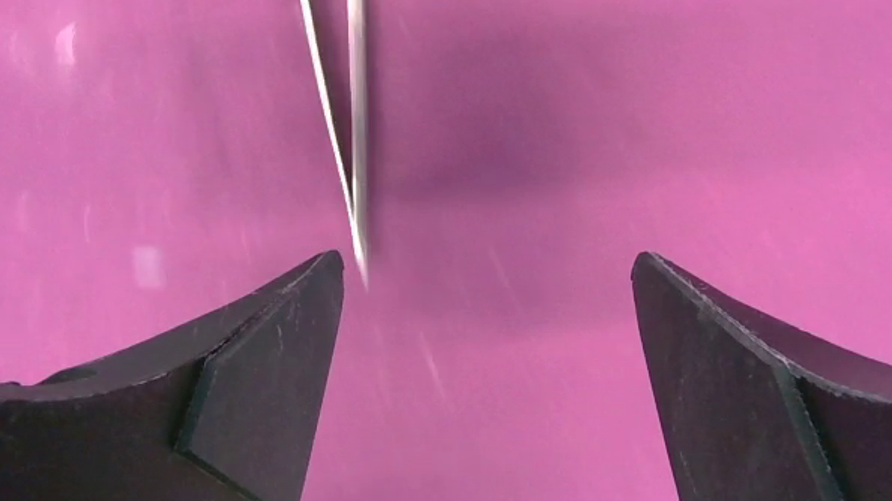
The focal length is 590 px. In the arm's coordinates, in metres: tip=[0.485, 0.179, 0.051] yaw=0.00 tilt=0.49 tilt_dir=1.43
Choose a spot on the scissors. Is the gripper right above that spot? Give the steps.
Scissors: at (352, 180)
Where the gripper would land: (479, 214)
Gap right in the picture ≈ -0.037 m
Gap up in the picture ≈ 0.013 m
Picture right, in the arm's axes = (cos(yaw), sin(yaw)) = (cos(0.00), sin(0.00)) = (1.000, 0.000)
Picture up, in the arm's axes = (-sin(yaw), cos(yaw)) = (0.000, 1.000)
Move = gap right * picture right + gap up * picture up = -0.037 * (1.000, 0.000) + 0.013 * (0.000, 1.000) = (-0.037, 0.013) m
New position = tip + move = (0.485, 0.179) + (-0.037, 0.013) = (0.448, 0.192) m
Length of the move = sqrt((-0.037)^2 + 0.013^2) = 0.039 m
Lined up (within 0.02 m)? 0.039 >= 0.02, so no
